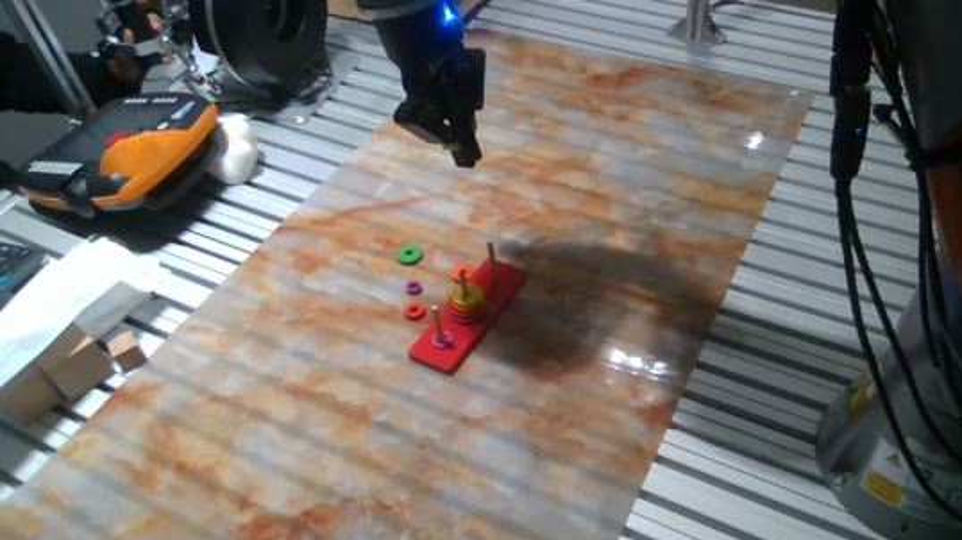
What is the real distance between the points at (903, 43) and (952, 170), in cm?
8.2
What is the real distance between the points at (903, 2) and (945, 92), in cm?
5.7
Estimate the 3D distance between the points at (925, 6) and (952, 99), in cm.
5.5
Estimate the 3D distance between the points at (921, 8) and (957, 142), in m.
0.079
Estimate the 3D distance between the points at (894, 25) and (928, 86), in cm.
4.5
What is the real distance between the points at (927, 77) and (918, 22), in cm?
3.2
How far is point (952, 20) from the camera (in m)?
0.456
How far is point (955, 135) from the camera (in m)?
0.481
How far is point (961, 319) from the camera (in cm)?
53.0
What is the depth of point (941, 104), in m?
0.483
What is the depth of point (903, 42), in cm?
49.5
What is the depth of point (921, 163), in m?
0.514
